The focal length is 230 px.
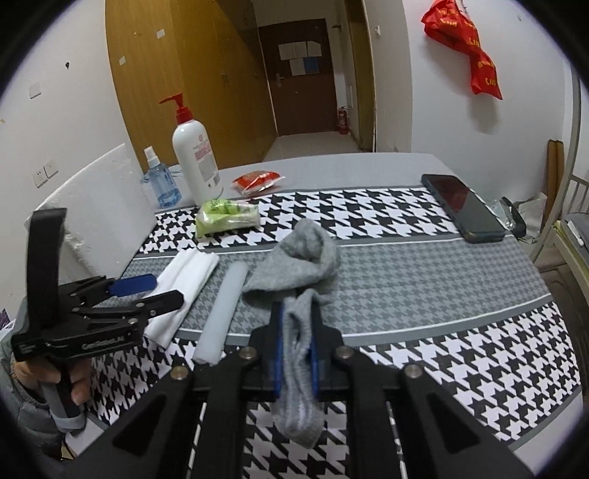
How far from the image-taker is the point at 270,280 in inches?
4.93

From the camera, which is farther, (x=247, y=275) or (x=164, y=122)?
(x=164, y=122)

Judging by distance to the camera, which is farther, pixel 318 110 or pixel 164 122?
pixel 318 110

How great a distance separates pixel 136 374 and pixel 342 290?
8.58 inches

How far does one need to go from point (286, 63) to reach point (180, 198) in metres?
3.600

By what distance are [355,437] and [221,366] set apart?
1.96 inches

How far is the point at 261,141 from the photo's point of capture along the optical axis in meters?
2.614

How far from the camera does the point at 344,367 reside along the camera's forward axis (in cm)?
7.0

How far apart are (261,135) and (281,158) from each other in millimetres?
423

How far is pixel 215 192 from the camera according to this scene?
369mm

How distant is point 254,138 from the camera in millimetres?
2328

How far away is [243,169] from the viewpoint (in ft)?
1.527

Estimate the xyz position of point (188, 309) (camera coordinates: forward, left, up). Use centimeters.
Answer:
(20.4, 10.7, -5.9)

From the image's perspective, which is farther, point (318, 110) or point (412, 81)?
point (318, 110)

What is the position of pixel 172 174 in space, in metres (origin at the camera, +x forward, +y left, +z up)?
(1.259, 0.797, 0.497)

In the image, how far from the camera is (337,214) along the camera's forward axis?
0.286 metres

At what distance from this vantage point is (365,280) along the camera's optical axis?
0.668 feet

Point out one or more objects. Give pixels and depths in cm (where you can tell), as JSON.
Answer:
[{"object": "phone", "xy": [464, 210], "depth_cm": 24.1}, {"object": "grey sock", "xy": [306, 254]}]
